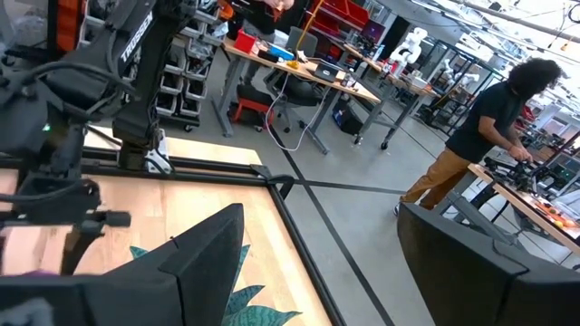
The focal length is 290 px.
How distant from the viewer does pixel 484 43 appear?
4632 millimetres

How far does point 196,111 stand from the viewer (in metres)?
2.605

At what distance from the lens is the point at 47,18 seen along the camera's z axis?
2107 millimetres

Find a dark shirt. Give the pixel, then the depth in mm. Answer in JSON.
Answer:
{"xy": [490, 101], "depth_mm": 2187}

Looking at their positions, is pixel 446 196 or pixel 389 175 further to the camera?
pixel 389 175

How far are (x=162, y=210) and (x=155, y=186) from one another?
3.17 inches

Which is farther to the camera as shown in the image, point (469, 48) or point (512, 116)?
point (469, 48)

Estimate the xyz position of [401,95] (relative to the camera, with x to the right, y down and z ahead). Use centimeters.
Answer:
(189.5, -118.1, 502.7)

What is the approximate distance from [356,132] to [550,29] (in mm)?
3105

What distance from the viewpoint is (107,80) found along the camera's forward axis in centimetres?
37.0

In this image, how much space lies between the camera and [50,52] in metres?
2.196

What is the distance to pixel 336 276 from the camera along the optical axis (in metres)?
1.956

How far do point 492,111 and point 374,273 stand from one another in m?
1.474

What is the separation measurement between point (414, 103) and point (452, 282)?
4364mm

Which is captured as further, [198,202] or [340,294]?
[340,294]

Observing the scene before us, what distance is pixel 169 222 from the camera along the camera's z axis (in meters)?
0.626

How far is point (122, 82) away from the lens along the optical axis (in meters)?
0.386

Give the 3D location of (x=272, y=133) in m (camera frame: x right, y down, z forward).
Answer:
(-0.207, -0.338, 3.224)
